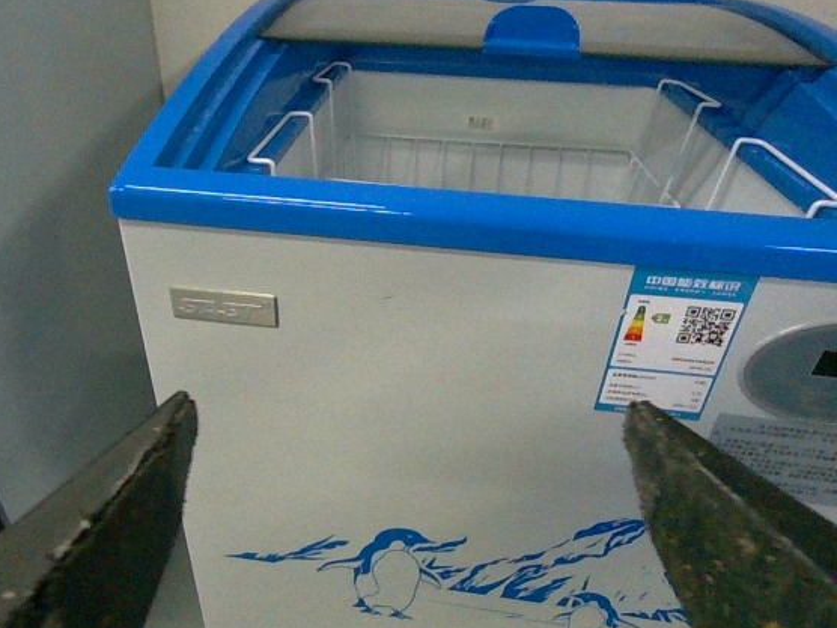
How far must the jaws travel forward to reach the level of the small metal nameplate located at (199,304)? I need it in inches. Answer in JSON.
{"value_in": 10.1}

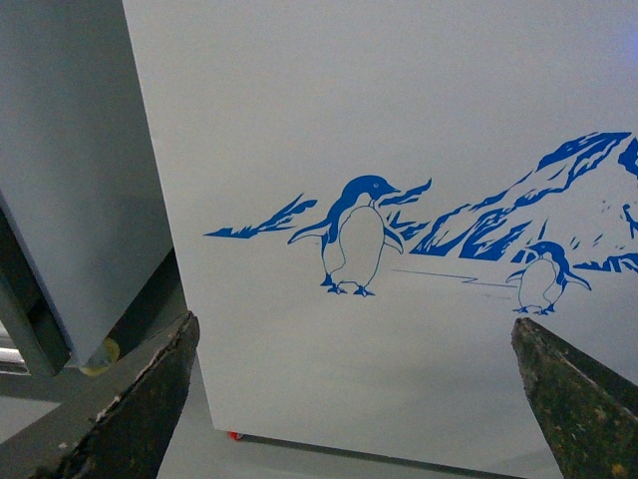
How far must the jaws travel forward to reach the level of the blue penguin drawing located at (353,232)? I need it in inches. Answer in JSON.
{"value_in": 8.6}

